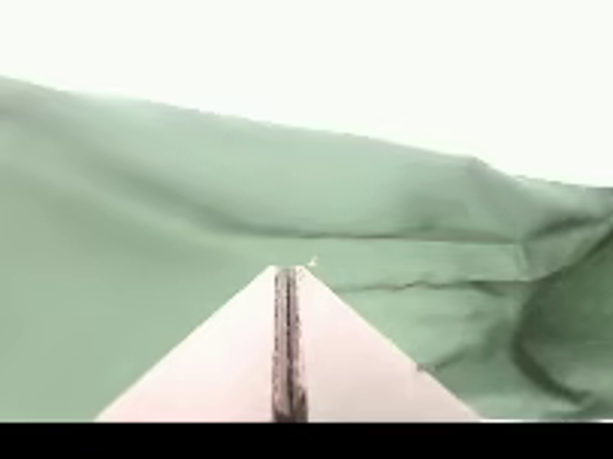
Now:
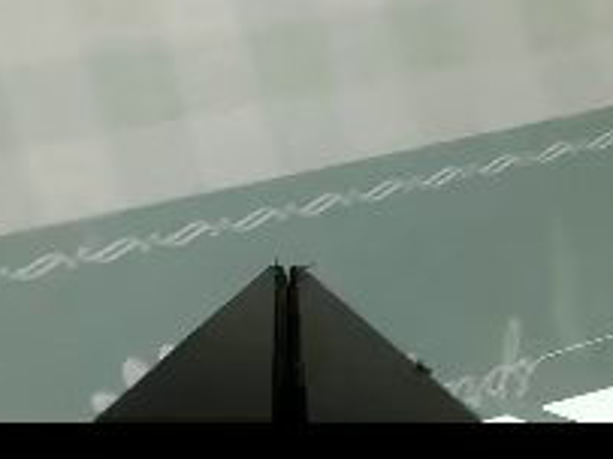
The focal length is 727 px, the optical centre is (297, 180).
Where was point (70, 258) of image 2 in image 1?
out of view
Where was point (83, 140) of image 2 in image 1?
out of view
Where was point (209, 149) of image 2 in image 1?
out of view
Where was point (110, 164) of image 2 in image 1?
out of view
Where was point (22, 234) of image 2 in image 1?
out of view
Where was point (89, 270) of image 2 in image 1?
out of view
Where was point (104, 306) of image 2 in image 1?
out of view
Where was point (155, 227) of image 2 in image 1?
out of view
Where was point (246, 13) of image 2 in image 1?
out of view
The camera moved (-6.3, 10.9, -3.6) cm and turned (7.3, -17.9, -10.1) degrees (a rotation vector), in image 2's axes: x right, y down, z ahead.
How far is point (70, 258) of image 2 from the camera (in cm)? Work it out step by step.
In image 1: out of view, so can't triangulate
Depth ≈ 33.6 cm
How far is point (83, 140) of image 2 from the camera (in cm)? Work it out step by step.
In image 1: out of view, so can't triangulate
Depth ≈ 33.6 cm
